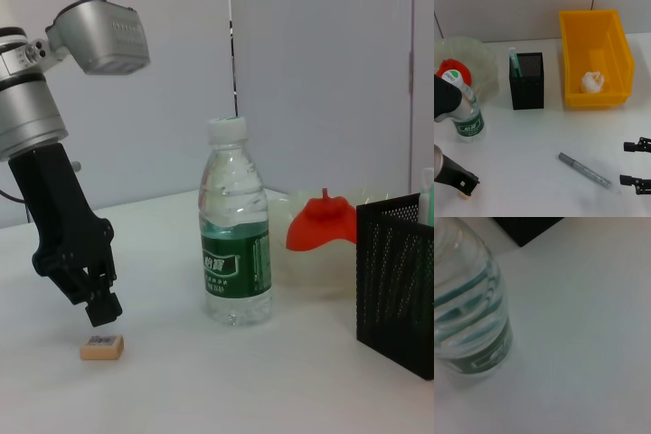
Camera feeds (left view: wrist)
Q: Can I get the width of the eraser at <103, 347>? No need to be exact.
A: 2 cm.
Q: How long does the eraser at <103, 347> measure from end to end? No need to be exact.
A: 3 cm.
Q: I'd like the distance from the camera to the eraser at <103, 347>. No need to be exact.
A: 44 cm.
